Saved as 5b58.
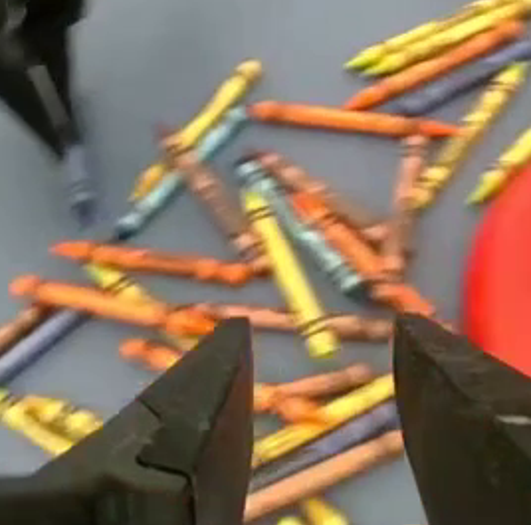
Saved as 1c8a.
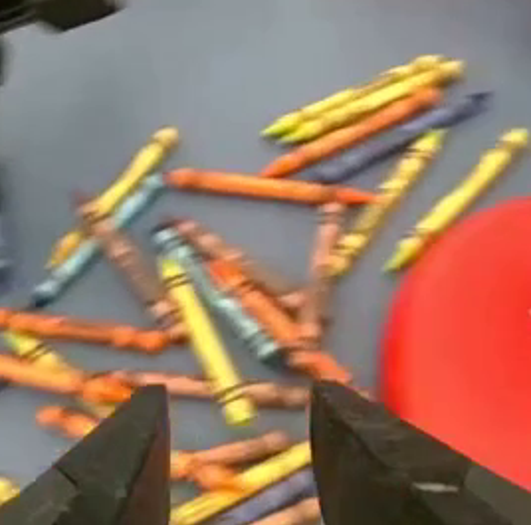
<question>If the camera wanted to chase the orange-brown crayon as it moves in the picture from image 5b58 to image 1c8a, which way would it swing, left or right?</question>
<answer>Left</answer>
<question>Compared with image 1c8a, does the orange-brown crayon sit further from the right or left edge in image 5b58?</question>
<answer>Left</answer>
